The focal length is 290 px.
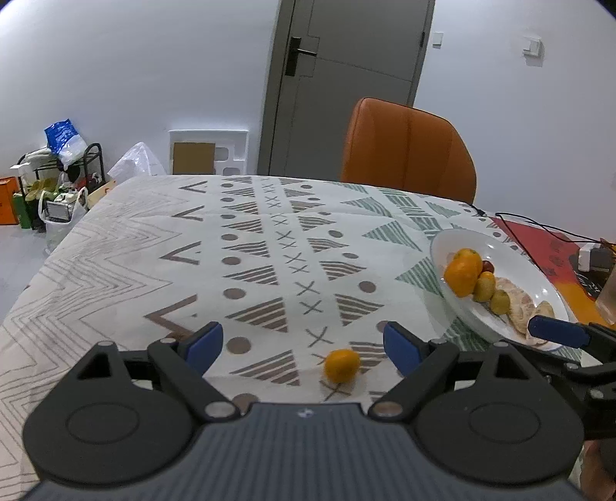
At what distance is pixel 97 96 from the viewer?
3.691 feet

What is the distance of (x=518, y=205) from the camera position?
0.870 m

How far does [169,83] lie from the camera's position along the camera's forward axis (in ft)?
3.979

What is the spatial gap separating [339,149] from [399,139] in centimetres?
96.0

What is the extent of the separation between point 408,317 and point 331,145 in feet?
5.033

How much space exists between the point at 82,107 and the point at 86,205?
634 millimetres

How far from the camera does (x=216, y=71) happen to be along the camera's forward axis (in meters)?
1.241

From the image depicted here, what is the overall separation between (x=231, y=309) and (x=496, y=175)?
1204 mm

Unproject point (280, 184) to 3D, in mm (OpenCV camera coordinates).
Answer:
(-38, -115, 441)

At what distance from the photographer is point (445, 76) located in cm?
117.3

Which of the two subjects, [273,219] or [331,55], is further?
[331,55]

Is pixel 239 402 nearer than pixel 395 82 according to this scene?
Yes

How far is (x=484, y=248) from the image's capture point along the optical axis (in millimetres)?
330

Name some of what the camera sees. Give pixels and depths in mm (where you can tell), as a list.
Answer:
- orange chair (408, 152): 752 mm
- small orange fruit (342, 365): 182 mm
- plastic cup (608, 305)
- black cable (539, 224)

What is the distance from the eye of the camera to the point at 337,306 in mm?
243

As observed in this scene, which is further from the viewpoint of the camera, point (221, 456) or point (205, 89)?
point (205, 89)

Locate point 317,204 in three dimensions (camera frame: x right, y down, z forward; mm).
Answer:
(18, -74, 396)

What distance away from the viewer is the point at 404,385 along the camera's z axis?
69 millimetres
